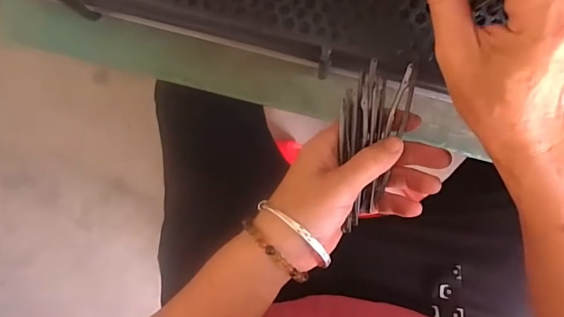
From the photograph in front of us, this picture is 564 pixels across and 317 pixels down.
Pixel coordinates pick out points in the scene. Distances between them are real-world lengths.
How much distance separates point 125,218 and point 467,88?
3.272 feet

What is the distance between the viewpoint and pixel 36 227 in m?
1.061

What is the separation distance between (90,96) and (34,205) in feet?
1.080

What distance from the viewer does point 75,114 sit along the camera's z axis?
3.205ft

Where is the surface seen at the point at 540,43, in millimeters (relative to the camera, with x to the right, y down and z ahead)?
(112, -50, 177)

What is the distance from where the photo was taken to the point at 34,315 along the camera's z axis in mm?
1103

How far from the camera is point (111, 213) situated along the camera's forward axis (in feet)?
3.463

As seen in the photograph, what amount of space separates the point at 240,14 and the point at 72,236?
0.980 metres

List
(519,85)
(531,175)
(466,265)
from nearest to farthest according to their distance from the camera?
(519,85), (531,175), (466,265)

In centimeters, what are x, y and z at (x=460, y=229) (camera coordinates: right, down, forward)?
(17.8, 7.1, 40.7)

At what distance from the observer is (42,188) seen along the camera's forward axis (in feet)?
3.380

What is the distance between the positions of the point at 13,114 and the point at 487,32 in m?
1.070

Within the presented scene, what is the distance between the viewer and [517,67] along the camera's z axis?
0.189 metres

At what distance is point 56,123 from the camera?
981mm

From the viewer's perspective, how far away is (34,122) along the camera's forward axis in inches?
38.55

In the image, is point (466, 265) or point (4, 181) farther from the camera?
point (4, 181)

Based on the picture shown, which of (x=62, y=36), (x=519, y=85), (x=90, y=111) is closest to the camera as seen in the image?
(x=519, y=85)

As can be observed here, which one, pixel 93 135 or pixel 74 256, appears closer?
pixel 93 135

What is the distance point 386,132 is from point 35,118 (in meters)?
0.956

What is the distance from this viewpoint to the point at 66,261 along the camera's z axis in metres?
1.083

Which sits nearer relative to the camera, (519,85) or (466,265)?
(519,85)

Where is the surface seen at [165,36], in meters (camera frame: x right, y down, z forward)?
(-0.105, -0.110, 0.366)

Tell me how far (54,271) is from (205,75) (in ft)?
3.177
